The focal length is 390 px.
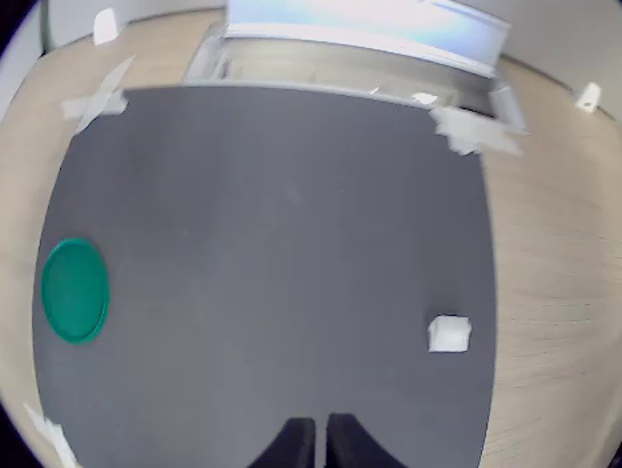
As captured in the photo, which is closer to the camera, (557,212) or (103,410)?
(103,410)

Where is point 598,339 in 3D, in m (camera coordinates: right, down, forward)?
(0.287, 0.111, 0.240)

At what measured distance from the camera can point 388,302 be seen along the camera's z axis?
0.246 m

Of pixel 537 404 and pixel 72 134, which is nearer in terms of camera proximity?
pixel 537 404

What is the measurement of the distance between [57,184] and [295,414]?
0.287m

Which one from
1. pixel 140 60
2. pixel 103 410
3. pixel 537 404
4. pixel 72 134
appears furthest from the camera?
pixel 140 60

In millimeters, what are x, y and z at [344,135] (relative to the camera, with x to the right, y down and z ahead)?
(26, -78, 291)

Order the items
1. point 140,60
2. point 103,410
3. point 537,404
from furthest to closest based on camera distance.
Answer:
point 140,60
point 537,404
point 103,410

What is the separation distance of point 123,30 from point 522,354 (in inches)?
22.73

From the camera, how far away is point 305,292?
0.803 feet

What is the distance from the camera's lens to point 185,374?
0.716ft

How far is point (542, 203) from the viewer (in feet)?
0.943

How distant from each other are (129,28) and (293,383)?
1.493ft

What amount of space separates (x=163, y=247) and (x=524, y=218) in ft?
0.955

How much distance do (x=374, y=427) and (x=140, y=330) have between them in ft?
0.564

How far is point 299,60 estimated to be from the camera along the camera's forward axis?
0.347 m

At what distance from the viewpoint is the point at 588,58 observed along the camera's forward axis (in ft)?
0.904

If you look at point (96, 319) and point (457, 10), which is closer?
point (96, 319)

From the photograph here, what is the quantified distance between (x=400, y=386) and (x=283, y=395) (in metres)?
0.077

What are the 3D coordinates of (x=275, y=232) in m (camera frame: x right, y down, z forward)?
(-0.024, -0.001, 0.258)

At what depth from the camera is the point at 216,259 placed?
0.814ft

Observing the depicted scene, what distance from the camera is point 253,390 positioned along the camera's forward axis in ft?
0.719

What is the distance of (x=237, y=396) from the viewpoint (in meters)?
0.216
